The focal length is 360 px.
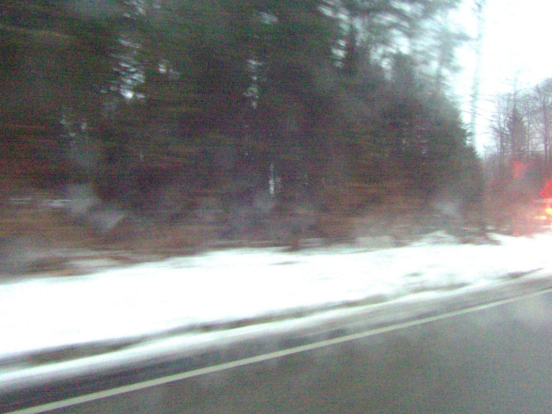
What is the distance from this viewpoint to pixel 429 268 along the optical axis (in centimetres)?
816

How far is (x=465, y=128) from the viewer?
16.1 metres

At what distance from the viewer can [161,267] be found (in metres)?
7.22

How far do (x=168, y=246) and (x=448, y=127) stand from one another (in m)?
13.9

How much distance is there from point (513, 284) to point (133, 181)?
20.1m

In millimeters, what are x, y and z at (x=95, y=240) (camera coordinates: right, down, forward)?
(-4472, 795, 8795)

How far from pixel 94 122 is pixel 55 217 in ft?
8.82

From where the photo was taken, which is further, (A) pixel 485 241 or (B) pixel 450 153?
(B) pixel 450 153

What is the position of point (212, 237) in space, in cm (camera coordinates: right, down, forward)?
(-191, 87, 1064)

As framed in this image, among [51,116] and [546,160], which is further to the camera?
[546,160]

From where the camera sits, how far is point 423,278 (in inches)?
301

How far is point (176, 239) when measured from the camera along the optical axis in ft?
29.1

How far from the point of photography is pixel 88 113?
9.76 metres

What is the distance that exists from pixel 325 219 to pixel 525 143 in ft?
94.6

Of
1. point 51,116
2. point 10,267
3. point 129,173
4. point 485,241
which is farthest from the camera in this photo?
point 129,173

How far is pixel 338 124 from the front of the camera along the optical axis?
11.4 meters

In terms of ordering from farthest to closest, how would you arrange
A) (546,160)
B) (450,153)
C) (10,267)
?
(546,160), (450,153), (10,267)

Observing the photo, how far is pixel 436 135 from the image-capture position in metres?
16.4

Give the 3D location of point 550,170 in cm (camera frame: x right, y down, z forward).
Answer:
(4459, -576, 5823)

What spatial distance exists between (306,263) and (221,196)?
4.72 metres

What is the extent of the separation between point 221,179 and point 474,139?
618 inches

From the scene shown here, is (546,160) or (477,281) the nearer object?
(477,281)

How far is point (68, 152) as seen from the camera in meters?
17.7
